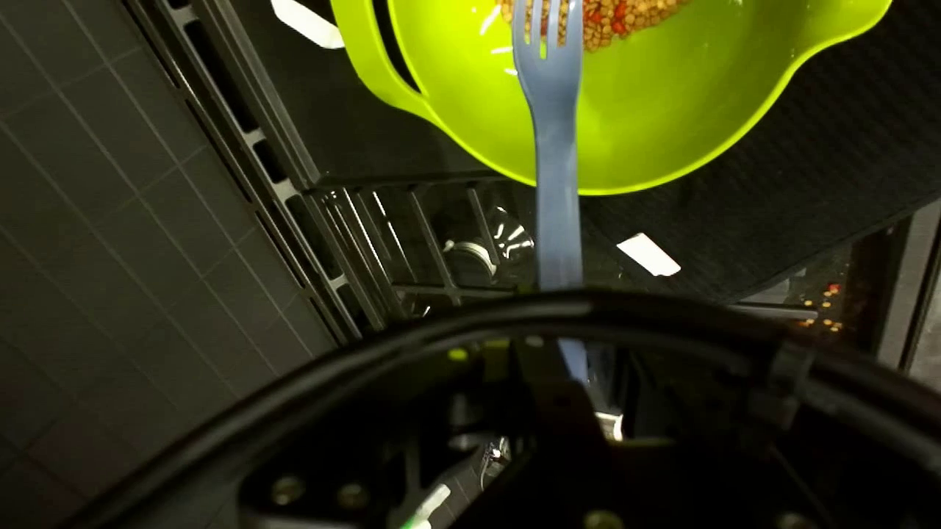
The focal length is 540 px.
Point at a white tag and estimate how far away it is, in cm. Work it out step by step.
Pixel: (638, 247)
Edges: (628, 238), (673, 273)
Size in the image = sqrt((673 - 628)**2 + (273 - 238)**2) = 57 px
True size ~ 4.4 cm
Depth = focal length * true size / size in the image = 540 * 4.4 / 57 = 41.7 cm
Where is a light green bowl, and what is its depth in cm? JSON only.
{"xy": [684, 83], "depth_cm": 28.7}
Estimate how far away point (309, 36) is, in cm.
37.7
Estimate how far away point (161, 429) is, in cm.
49.8
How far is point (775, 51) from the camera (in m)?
0.231
